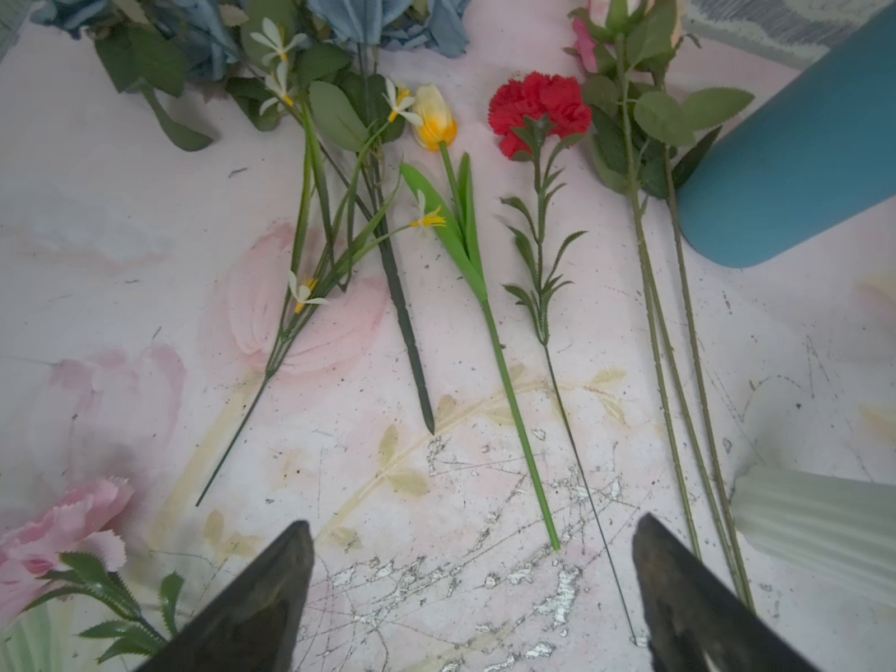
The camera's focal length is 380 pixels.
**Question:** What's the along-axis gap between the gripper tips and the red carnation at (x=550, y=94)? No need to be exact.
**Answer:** Around 24 centimetres

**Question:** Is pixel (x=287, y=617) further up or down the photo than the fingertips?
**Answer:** Down

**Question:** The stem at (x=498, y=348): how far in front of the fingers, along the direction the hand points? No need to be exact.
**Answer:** Around 18 centimetres

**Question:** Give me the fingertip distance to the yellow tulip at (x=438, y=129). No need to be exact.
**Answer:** Around 26 centimetres

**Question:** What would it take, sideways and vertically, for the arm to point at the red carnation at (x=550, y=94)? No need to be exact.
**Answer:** Right by 5 centimetres / up by 10 centimetres

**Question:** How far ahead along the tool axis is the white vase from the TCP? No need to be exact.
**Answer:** Around 7 centimetres

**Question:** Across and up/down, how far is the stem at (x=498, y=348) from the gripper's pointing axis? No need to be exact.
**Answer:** Right by 2 centimetres / down by 5 centimetres

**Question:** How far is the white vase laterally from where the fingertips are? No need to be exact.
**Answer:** Right by 22 centimetres

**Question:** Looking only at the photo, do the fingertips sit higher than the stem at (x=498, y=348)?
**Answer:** No

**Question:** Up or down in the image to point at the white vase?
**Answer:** Down

